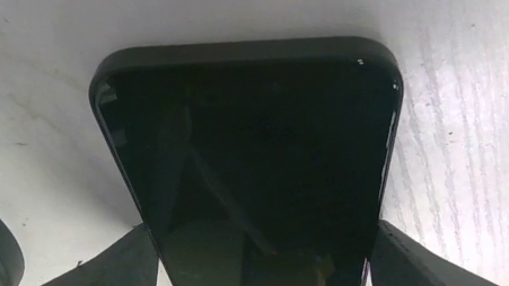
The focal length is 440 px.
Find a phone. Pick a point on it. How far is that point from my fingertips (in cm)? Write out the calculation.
Where the fingertips would meet: pixel (264, 228), depth ≈ 14.9 cm
Phone: pixel (251, 148), depth ≈ 10.8 cm
Forward = object depth - fingertip depth = 10.8 - 14.9 = -4.1 cm
Right of the fingertips ≈ -0.3 cm
Down from the fingertips ≈ -2.4 cm
Distance = sqrt(forward^2 + right^2 + down^2) = sqrt((-4.1)^2 + (-0.3)^2 + (-2.4)^2) = 4.8 cm
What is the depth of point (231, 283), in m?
0.15
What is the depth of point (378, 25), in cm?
9.5
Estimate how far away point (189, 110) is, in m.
0.10
